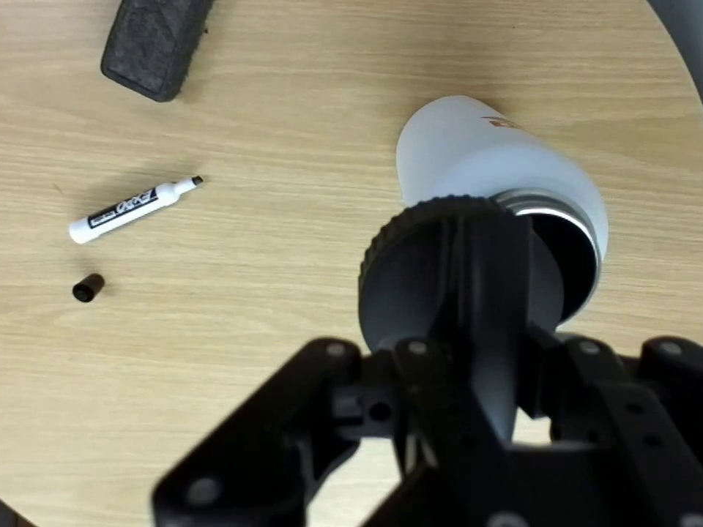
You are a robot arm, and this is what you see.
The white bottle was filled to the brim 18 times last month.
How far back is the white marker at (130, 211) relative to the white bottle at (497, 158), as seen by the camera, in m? 0.213 m
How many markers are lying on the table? There is one marker on the table.
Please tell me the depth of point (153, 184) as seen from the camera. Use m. 0.446 m
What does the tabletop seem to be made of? It seems to be made of light-coloured wood or a wood-look laminate.
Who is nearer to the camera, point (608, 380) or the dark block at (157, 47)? point (608, 380)
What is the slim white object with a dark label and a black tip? It is a dry-erase style marker.
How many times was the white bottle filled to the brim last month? It was filled to the brim 18 times last month.
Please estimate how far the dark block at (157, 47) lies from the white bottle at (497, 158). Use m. 0.271 m
